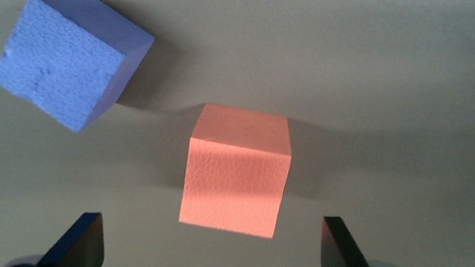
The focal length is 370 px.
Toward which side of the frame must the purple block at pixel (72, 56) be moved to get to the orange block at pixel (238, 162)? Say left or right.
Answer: right
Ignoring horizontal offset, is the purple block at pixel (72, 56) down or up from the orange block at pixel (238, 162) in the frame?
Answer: up
